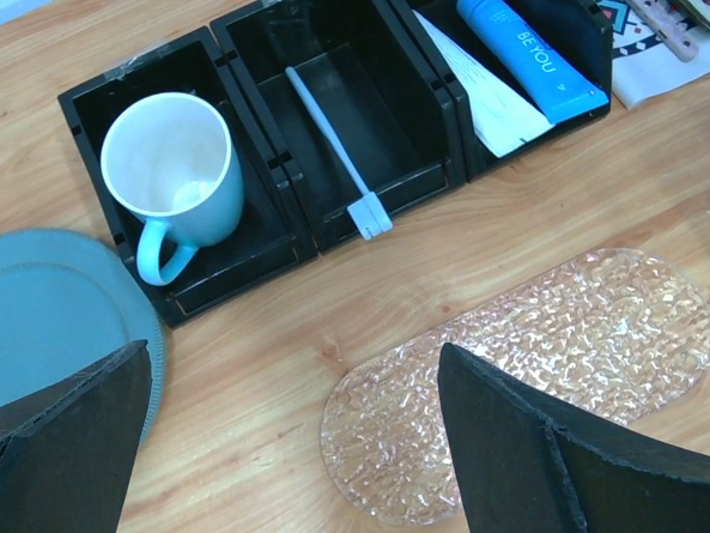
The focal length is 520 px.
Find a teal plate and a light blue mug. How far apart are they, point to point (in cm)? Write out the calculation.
Teal plate: pixel (32, 304), depth ≈ 40.6 cm
Light blue mug: pixel (170, 161), depth ≈ 37.9 cm
Offset in the image plane ≈ 15.7 cm
Depth offset = 40.6 - 37.9 = 2.7 cm
Straight-line distance = √(offset in the image plane² + depth offset²) = √(15.7² + 2.7²) = 15.9 cm
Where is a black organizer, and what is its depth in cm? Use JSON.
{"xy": [364, 56], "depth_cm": 42.6}
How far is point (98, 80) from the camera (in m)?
0.366
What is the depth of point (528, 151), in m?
0.412
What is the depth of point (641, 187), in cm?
39.7
